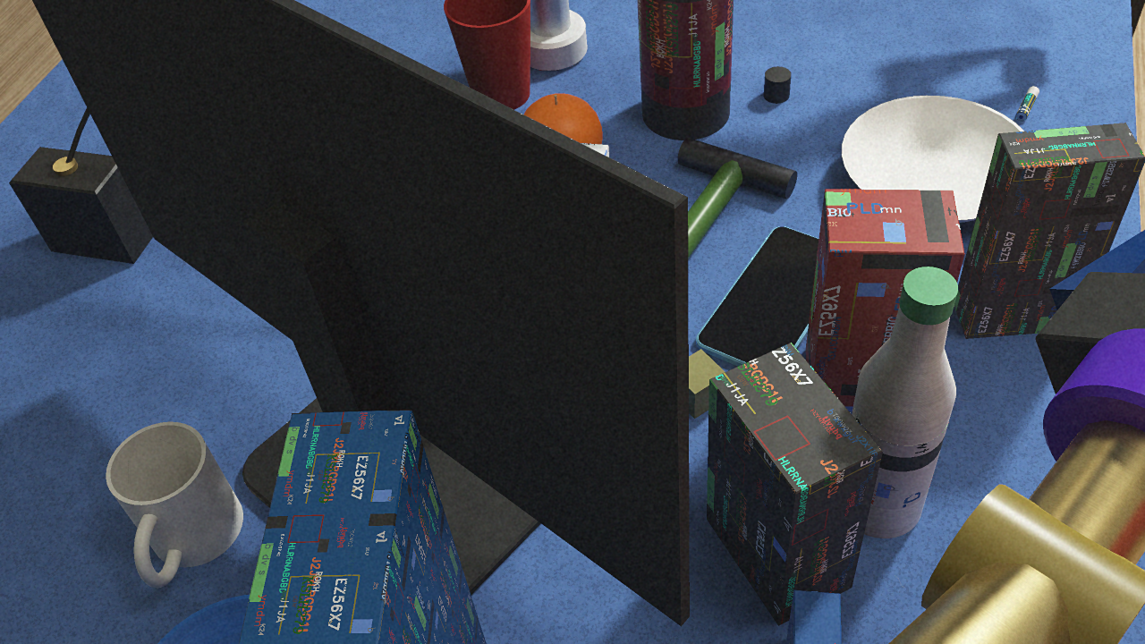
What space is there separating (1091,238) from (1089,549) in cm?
50.9

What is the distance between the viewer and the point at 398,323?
64.9 cm

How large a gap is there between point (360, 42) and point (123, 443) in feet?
1.429

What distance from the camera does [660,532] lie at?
580mm

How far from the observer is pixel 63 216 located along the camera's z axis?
1004 millimetres

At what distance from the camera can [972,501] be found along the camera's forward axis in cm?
79.8

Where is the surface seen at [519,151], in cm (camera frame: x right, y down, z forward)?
(-2.1, -6.8, 44.2)

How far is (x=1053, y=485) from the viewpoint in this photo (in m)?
0.397

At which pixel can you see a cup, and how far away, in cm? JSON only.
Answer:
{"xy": [494, 46], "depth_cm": 106.7}

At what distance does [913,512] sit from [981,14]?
652mm

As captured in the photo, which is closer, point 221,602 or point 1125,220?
point 221,602

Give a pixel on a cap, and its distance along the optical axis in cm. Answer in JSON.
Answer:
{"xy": [776, 84], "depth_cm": 109.5}

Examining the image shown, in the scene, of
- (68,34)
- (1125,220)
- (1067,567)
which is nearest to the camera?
(1067,567)

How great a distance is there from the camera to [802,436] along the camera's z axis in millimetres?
648

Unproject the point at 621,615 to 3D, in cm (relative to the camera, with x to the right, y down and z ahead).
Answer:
(3.4, 20.2, 76.2)

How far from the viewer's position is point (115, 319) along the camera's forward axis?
98.8 cm

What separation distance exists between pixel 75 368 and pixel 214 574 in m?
0.264

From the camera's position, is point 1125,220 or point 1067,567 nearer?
point 1067,567

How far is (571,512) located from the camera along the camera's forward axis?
2.134 feet
